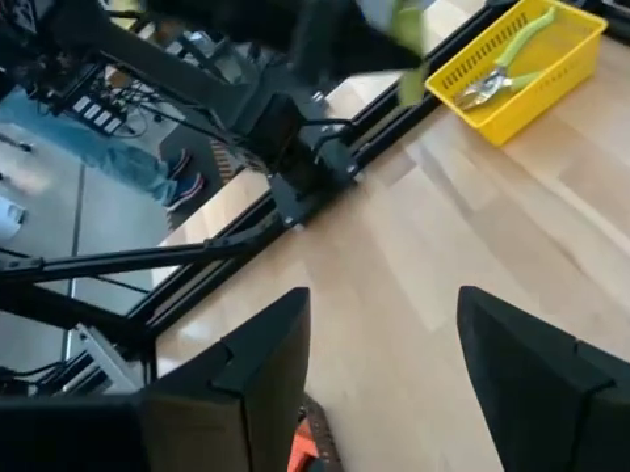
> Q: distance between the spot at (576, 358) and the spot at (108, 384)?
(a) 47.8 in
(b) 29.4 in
(b) 29.4 in
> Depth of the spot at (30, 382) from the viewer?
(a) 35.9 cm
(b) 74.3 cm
(b) 74.3 cm
